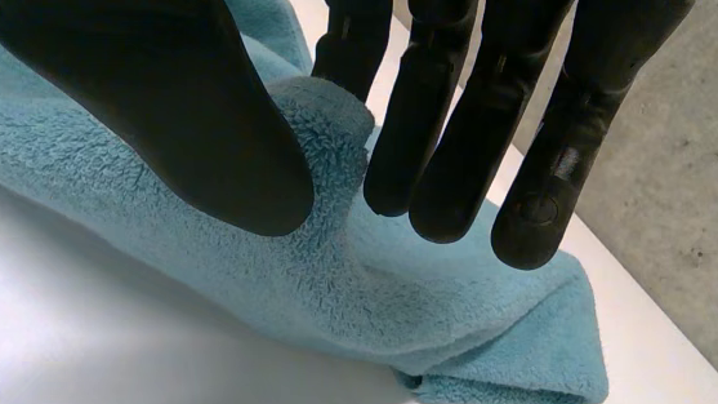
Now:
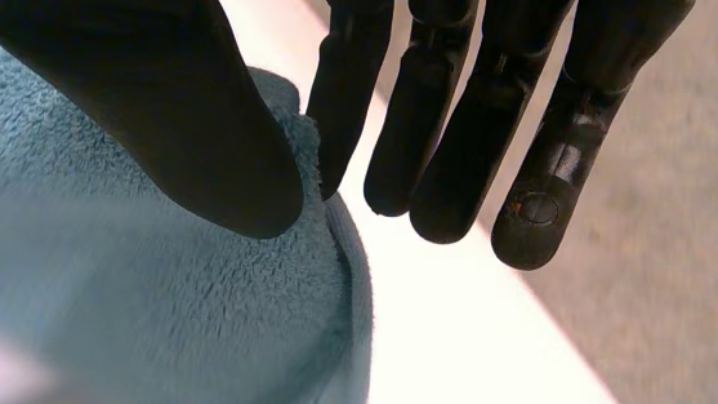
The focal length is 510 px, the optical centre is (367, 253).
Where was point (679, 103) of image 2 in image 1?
out of view
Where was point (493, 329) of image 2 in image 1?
out of view
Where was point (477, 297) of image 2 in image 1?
out of view
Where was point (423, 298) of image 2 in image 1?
out of view
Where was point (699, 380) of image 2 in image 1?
out of view
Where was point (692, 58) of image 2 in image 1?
out of view
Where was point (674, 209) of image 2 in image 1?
out of view
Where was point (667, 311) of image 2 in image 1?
out of view
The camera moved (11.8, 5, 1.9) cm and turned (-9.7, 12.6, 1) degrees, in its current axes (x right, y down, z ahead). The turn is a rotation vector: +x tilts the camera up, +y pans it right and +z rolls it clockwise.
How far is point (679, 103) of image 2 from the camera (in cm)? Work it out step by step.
In image 1: out of view, so can't triangulate
Depth by eye ≈ 54.9 cm
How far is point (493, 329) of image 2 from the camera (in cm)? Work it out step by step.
In image 1: out of view, so can't triangulate
Depth by eye ≈ 53.0 cm
